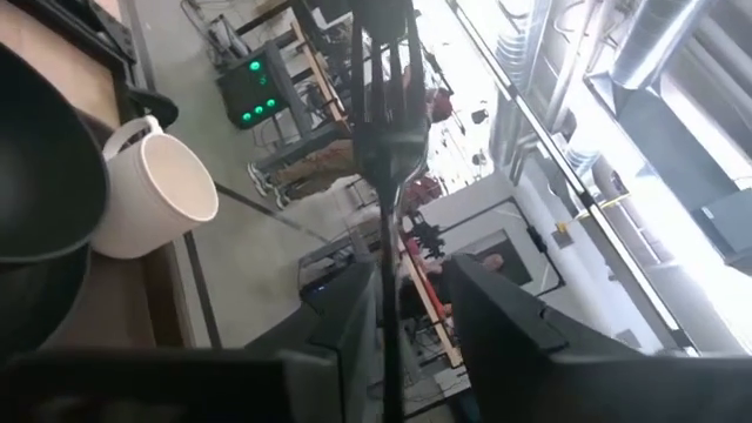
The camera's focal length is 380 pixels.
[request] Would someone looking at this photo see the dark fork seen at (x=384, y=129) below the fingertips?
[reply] No.
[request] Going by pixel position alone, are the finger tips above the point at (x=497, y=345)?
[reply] Yes.
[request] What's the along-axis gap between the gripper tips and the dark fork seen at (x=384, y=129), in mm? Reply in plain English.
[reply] The forward offset of the dark fork seen at (x=384, y=129) from the gripper's fingertips along the approach axis is 24 mm.
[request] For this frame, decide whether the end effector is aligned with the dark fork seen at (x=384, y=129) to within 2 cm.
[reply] No.
